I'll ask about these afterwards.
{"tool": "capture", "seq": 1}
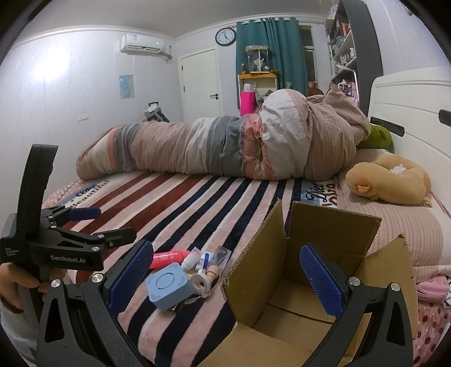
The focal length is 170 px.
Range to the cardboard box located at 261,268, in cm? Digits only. 18.7
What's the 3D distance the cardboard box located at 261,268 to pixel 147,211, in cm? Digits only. 46.7
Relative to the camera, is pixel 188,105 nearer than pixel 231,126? No.
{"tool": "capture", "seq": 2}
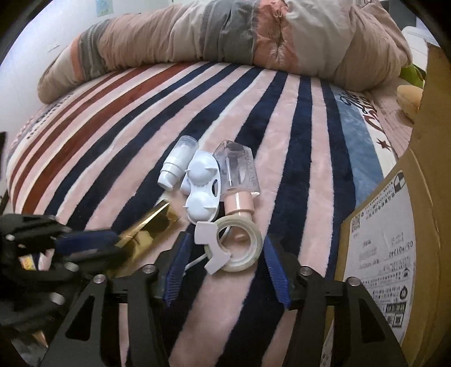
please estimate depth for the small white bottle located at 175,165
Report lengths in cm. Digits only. 16.3
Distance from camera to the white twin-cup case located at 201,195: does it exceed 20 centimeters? No.
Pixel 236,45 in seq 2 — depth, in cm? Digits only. 34.5
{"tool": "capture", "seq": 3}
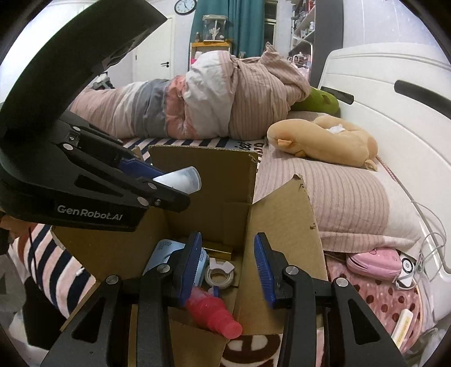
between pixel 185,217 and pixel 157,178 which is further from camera pixel 185,217
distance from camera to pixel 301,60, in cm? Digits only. 144.2
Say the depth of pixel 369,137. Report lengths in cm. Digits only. 37.5
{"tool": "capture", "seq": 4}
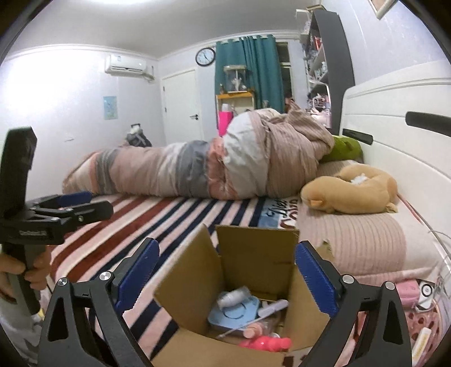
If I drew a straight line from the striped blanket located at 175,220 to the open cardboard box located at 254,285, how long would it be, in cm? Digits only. 42.3
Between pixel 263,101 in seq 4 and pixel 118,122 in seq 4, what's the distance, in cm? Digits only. 247.4
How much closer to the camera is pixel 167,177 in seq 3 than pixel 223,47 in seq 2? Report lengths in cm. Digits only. 21.3
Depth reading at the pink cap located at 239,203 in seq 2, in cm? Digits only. 14.0
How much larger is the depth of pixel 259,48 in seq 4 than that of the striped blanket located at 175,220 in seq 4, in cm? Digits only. 153.3
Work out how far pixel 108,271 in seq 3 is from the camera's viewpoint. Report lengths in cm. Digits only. 13.8
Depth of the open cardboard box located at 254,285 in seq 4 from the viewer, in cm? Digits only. 29.7
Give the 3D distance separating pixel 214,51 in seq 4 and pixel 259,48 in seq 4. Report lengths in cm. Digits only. 88.6
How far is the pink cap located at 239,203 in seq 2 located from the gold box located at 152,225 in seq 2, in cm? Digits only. 7.6
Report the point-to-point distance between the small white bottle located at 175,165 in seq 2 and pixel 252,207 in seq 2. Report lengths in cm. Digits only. 8.3
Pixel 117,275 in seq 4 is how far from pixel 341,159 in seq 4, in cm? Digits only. 89.7
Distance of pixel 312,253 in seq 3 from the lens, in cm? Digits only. 10.4
